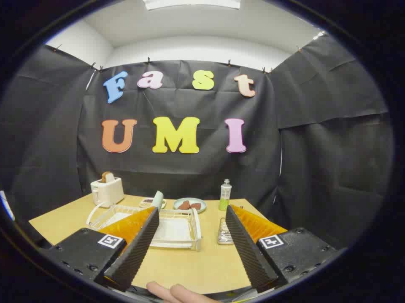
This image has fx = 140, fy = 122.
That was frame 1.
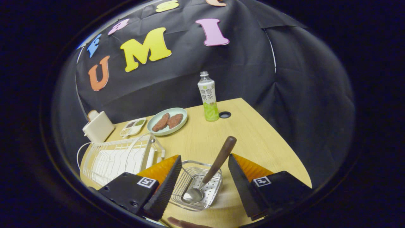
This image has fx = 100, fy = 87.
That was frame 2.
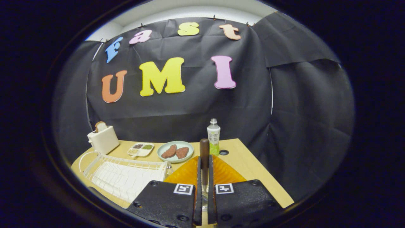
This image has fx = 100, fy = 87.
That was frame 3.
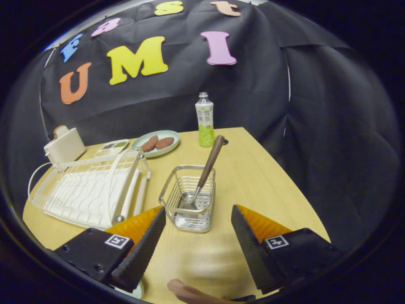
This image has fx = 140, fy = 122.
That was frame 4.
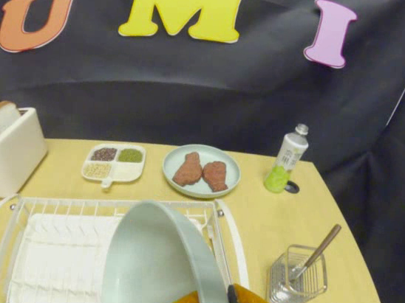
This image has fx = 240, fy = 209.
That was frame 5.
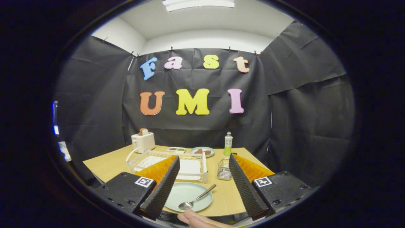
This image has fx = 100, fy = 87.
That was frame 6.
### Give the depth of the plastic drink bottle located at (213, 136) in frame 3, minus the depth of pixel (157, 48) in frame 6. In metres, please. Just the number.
-0.604

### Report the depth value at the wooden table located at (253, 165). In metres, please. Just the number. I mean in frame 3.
0.361

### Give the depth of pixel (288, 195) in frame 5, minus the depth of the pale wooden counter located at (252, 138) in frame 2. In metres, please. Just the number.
0.332

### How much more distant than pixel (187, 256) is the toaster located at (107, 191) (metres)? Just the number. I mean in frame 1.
0.262

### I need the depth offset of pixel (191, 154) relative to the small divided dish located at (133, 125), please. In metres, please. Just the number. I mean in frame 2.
-0.191

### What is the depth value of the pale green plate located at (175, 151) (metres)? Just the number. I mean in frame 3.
0.495

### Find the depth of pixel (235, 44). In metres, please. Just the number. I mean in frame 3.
0.627

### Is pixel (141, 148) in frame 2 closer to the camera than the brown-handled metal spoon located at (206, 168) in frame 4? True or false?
False.

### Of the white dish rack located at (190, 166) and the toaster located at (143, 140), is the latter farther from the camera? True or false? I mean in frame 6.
True.

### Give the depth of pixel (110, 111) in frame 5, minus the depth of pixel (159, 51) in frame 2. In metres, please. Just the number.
0.286

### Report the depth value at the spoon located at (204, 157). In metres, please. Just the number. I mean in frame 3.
0.122

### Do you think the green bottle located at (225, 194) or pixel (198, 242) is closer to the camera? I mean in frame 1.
pixel (198, 242)

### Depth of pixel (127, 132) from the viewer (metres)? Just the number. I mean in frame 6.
0.961

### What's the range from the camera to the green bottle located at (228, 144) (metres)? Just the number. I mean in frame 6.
0.734

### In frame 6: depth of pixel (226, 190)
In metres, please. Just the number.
0.300

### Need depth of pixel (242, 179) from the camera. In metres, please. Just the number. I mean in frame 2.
0.081

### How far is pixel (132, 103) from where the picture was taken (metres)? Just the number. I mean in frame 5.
0.740

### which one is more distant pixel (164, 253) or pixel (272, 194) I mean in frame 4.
pixel (272, 194)

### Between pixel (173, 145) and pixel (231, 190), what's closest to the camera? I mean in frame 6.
pixel (231, 190)

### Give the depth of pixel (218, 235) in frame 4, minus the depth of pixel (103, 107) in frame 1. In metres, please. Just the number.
-0.682

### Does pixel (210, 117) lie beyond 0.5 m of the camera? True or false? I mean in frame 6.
True.

